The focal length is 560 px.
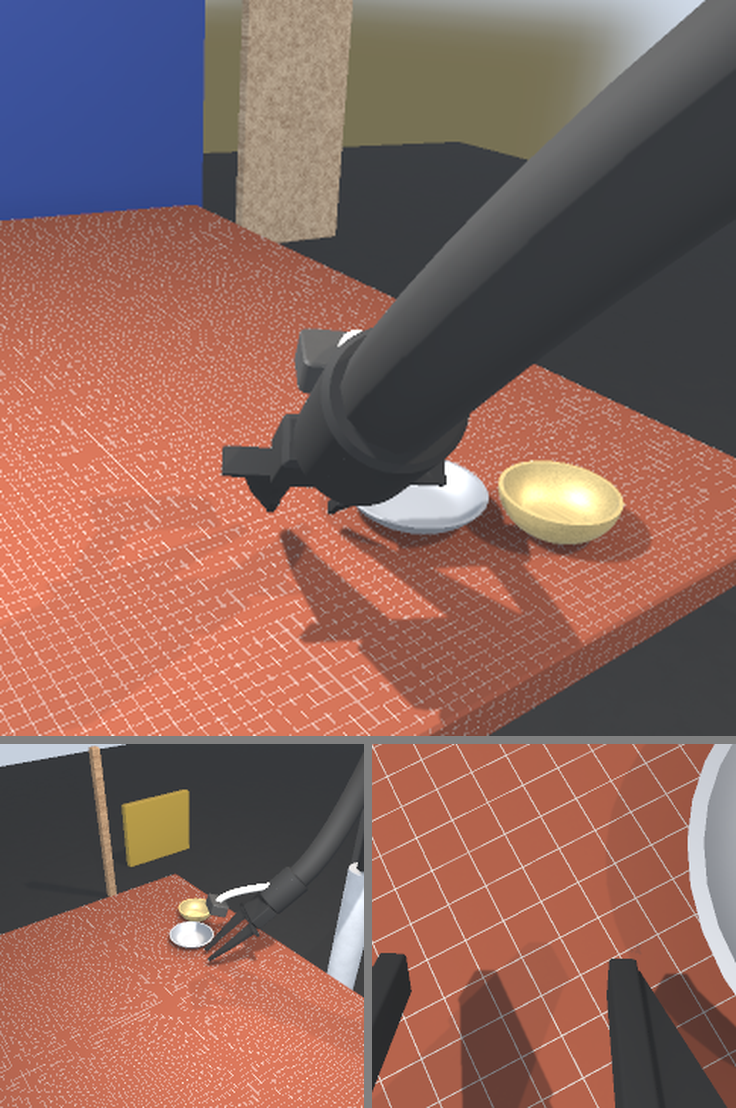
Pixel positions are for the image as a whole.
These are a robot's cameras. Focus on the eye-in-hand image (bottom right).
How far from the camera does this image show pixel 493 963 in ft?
0.397

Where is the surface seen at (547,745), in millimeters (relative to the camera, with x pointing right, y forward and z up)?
(-2, 134, 43)

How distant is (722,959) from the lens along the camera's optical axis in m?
0.098

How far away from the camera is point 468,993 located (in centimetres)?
12.0

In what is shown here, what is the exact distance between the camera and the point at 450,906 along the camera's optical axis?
125 millimetres

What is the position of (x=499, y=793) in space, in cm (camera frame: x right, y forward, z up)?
(-1.3, 13.2, 3.1)

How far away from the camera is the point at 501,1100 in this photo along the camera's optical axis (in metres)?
0.113

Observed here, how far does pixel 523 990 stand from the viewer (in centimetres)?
11.9

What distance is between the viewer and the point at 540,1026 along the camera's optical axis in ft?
0.383

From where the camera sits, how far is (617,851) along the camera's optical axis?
12.5 cm

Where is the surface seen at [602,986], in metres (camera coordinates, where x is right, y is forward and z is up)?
(0.010, 0.118, -0.013)

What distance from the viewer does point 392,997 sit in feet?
0.298
